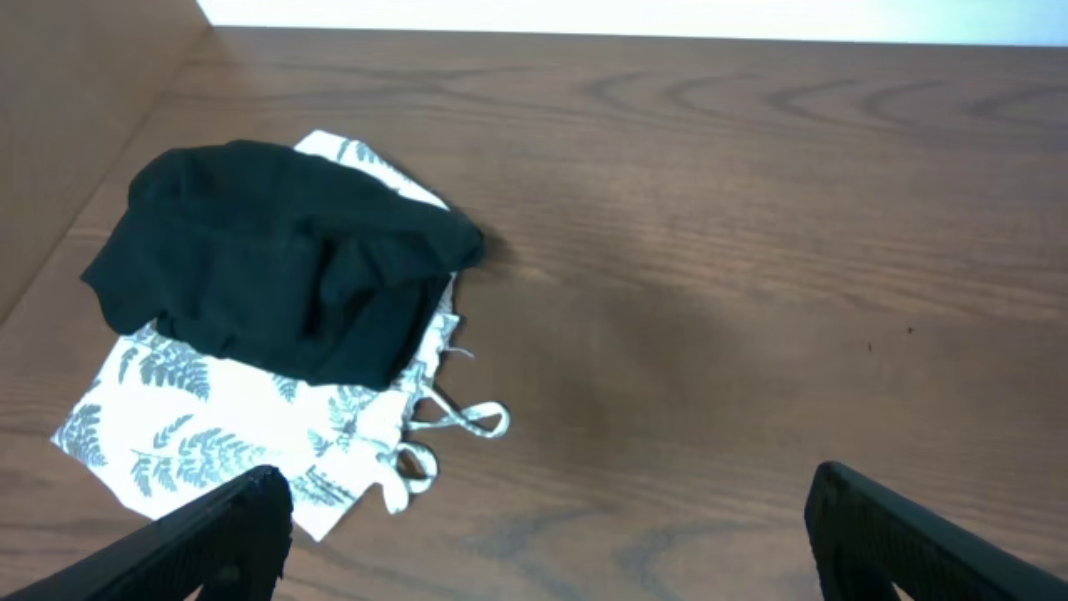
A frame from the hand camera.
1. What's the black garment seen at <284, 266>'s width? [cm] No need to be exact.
15 cm
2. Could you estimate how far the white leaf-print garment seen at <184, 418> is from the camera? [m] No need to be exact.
0.36 m
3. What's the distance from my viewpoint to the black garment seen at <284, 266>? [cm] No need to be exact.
34 cm
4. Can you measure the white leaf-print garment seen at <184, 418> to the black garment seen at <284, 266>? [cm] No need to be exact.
13 cm
